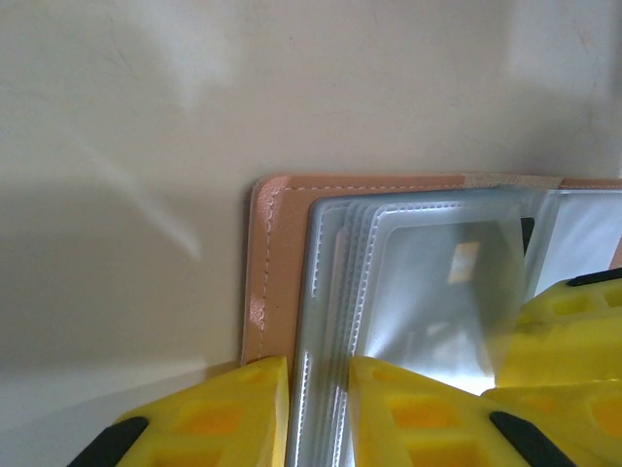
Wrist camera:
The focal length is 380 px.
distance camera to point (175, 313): 0.079 meters
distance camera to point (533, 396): 0.083 meters
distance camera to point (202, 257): 0.077 meters
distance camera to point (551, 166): 0.124 meters
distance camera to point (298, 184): 0.079 meters
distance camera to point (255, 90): 0.071 meters
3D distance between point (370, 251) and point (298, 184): 0.021 meters
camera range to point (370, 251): 0.081 meters
